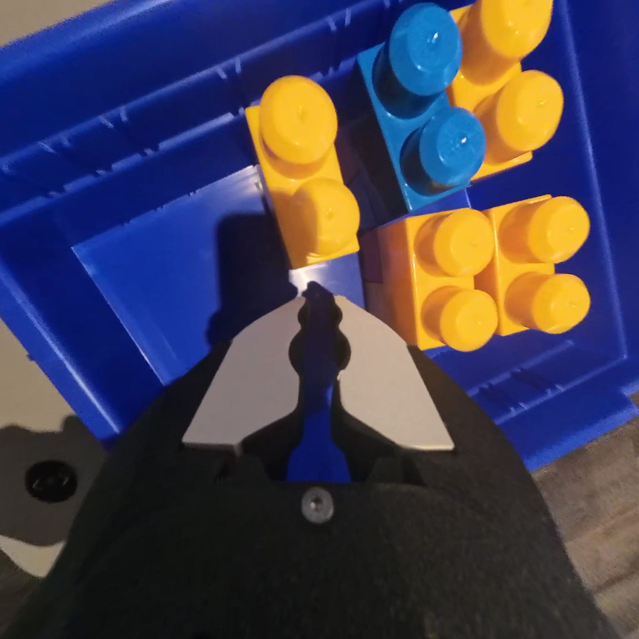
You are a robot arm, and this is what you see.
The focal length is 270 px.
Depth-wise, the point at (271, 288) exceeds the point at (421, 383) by 0.11 metres.
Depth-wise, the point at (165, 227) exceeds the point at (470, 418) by 0.11 metres.
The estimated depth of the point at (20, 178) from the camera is 0.11 metres.
